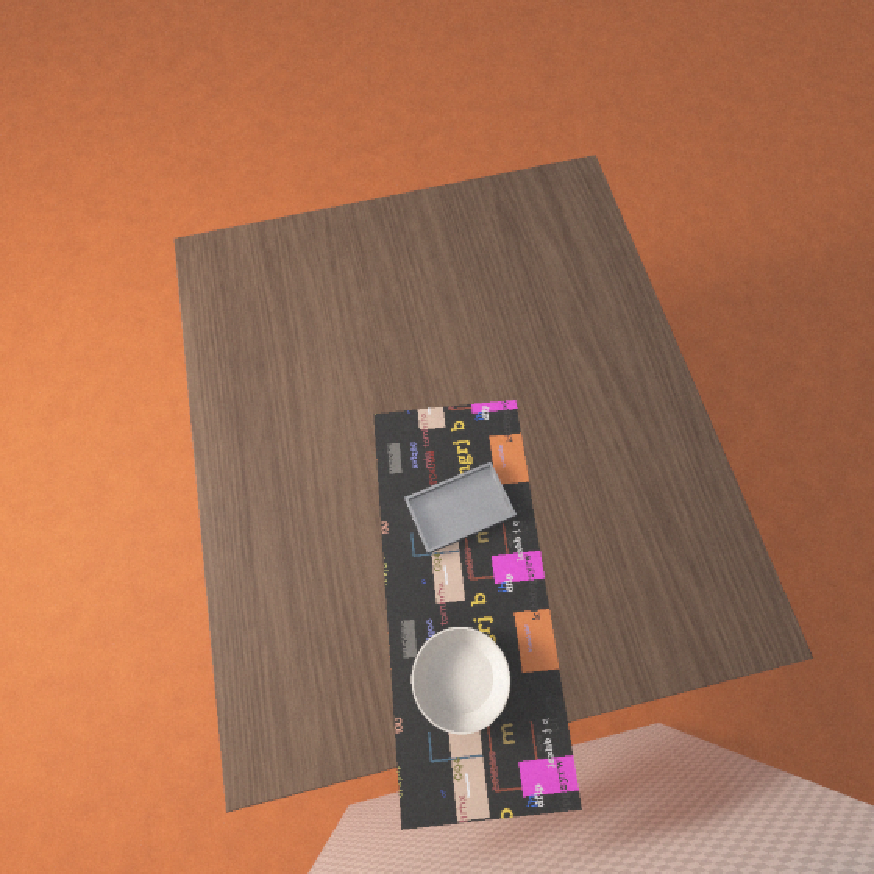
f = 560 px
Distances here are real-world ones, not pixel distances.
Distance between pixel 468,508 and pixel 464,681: 243 mm
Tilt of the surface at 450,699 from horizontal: 0 deg
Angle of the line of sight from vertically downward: 20 deg
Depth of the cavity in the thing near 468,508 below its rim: 13 mm
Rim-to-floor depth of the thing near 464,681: 34 mm
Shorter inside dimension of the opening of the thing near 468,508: 82 mm
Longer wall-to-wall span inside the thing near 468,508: 136 mm
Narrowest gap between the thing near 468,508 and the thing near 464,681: 111 mm
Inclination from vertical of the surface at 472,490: 90 deg
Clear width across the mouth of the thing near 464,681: 126 mm
